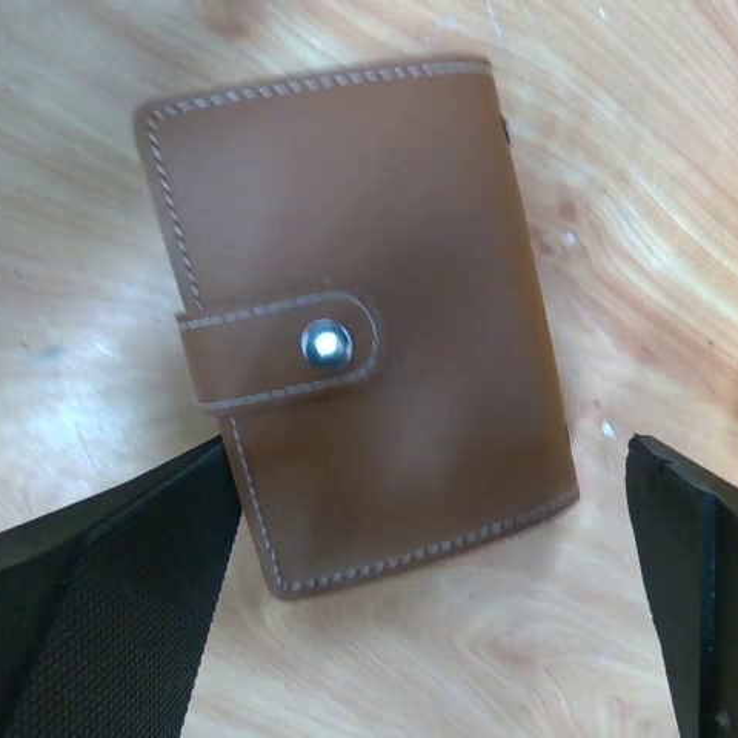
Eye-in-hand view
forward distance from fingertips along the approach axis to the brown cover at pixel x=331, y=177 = 2.8cm
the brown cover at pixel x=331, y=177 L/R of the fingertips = left
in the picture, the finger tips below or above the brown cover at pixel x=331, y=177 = below
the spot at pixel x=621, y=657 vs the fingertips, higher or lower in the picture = lower
